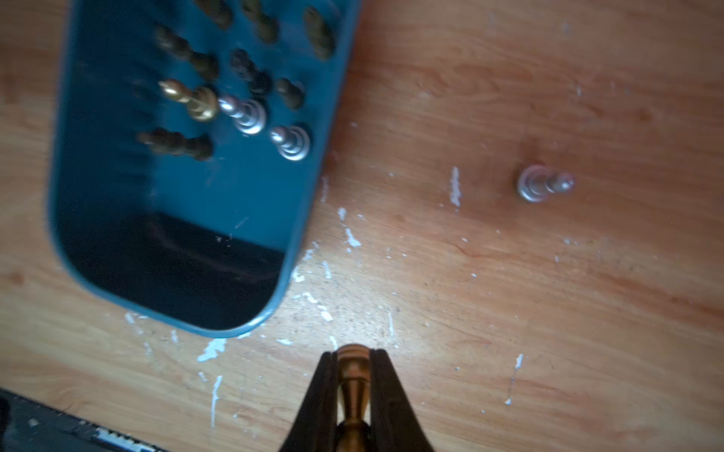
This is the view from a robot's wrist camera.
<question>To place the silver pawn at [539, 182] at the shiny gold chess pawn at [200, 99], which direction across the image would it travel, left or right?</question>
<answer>Left.</answer>
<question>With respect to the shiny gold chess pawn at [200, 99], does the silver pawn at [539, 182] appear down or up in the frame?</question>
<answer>Down.</answer>
